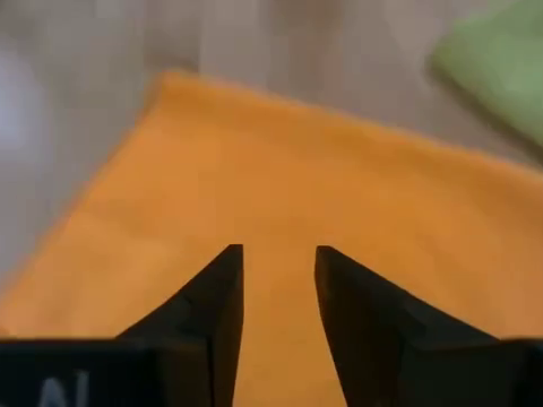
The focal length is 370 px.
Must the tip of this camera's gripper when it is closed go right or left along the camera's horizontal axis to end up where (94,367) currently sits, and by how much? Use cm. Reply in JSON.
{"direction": "left", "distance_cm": 2.1}

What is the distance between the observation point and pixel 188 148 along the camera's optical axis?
222 mm

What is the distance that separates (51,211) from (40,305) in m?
0.056

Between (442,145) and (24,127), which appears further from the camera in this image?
(24,127)

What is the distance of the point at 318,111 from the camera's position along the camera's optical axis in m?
0.230

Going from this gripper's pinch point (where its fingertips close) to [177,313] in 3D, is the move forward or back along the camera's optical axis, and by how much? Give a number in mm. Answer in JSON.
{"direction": "back", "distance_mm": 44}

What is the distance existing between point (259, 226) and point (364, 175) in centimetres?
6.5

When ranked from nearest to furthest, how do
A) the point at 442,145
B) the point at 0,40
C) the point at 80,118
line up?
the point at 442,145 < the point at 80,118 < the point at 0,40

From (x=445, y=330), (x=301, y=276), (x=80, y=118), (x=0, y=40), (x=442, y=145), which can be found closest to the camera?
(x=445, y=330)

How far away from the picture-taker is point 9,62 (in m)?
0.278

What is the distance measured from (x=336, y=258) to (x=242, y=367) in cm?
9.2

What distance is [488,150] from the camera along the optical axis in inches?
8.26

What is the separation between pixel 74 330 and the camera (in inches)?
6.78

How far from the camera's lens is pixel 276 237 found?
190 mm

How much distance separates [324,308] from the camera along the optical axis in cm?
9.9

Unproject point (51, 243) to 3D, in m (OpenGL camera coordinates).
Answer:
(-0.123, -0.022, -0.198)

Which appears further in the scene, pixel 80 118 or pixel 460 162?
pixel 80 118

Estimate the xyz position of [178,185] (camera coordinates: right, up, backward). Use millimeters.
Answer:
(-54, 10, -210)

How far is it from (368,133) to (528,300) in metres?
0.113

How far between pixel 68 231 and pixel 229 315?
6.43 inches

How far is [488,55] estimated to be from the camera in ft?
0.722

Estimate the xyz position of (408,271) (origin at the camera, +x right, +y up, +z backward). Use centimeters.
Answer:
(6.5, -3.3, -17.8)

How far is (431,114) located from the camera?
22.5 centimetres

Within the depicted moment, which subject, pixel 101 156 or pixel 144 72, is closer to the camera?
pixel 101 156

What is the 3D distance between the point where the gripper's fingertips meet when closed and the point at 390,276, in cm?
8.7

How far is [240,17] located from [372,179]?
173 mm

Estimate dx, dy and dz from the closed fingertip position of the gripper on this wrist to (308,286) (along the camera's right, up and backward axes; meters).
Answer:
(0.013, -0.021, -0.068)
